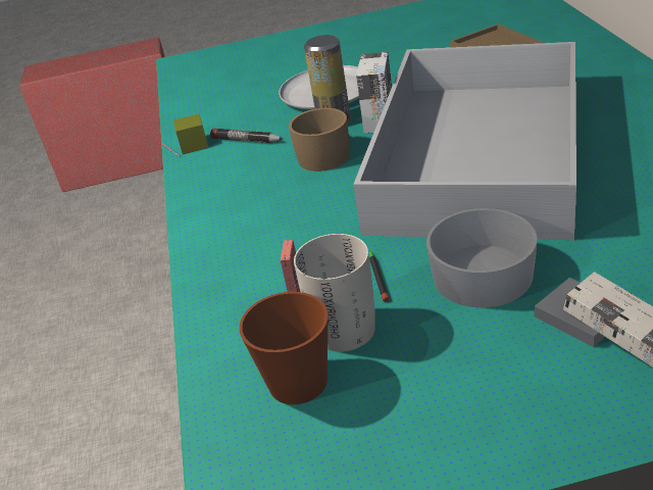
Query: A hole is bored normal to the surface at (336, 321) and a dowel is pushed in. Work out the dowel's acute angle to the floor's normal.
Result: 88°
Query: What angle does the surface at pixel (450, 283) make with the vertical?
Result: 5°
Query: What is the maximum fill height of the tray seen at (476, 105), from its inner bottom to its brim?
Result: 6.8 centimetres
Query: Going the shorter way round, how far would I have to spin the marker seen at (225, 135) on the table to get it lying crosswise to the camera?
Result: 24°
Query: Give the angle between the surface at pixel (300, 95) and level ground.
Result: 0°
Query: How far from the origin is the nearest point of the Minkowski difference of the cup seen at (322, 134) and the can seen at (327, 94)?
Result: 4.0 centimetres
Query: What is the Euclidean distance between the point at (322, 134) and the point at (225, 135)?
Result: 21.3 centimetres
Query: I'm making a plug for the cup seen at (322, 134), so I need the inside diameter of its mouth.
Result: 7.5 centimetres
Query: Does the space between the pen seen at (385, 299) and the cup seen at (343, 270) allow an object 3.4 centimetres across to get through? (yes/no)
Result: no
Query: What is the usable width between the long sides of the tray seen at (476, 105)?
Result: 23.8 centimetres
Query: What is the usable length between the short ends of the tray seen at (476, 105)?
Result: 37.9 centimetres
